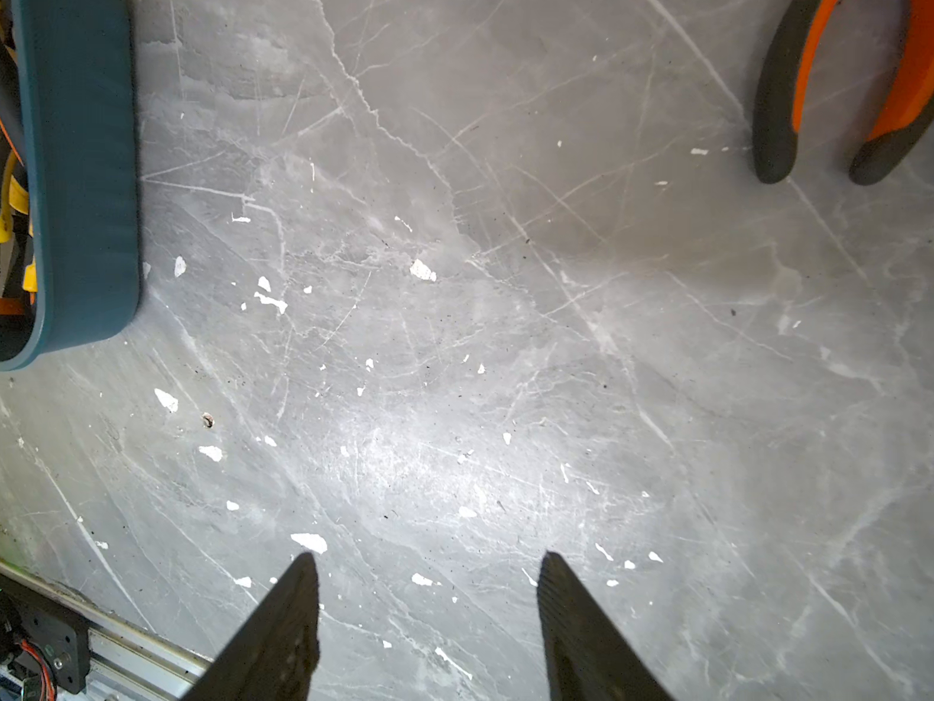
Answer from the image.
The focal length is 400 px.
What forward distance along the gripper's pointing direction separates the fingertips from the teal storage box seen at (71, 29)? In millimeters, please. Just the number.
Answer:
191
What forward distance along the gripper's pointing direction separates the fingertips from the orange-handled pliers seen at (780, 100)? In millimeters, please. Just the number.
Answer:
112
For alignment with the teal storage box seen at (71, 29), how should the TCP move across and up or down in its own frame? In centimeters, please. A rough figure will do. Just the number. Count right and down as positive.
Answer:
[-18, -13]
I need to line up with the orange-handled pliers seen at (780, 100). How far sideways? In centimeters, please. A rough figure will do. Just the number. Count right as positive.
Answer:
13
